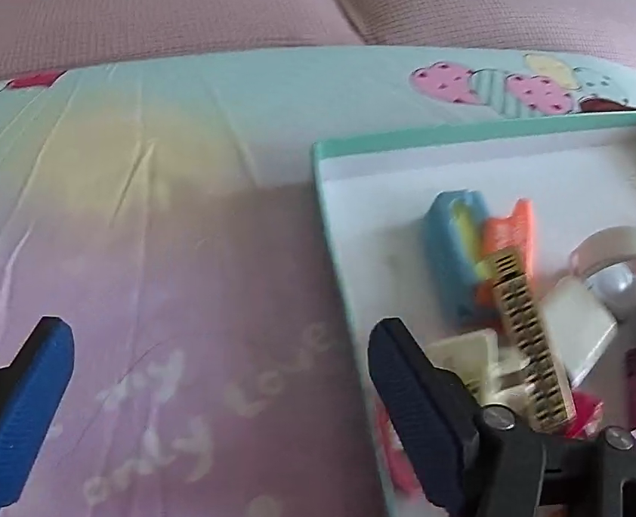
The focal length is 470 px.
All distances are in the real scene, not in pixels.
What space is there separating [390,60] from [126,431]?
1.046 feet

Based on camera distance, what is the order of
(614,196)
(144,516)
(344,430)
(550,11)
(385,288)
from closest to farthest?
(144,516)
(344,430)
(385,288)
(614,196)
(550,11)

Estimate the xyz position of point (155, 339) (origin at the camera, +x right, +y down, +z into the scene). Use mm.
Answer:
(-73, 39, 203)

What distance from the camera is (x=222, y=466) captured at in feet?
0.576

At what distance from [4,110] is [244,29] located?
8.93 inches

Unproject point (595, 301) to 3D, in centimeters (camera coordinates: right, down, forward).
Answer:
(13.7, 2.5, 19.7)

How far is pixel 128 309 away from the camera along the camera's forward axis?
209mm

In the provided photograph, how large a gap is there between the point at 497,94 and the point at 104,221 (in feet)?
0.962

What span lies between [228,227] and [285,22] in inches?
10.52

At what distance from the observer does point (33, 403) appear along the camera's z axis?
78 millimetres

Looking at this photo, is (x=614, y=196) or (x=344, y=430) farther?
(x=614, y=196)

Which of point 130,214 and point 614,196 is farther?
point 614,196

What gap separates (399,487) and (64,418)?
14.6cm

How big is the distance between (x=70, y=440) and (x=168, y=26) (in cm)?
36.5

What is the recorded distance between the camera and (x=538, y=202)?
261mm

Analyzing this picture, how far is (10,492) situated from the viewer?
0.206 ft

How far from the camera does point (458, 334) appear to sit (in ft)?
0.698

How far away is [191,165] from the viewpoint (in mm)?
261

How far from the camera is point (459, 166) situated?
0.271 metres

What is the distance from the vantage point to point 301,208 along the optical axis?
0.251 m

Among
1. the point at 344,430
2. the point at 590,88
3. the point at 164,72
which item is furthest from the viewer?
the point at 590,88

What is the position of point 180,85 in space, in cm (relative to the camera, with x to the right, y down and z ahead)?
(-9.6, -12.5, 30.7)
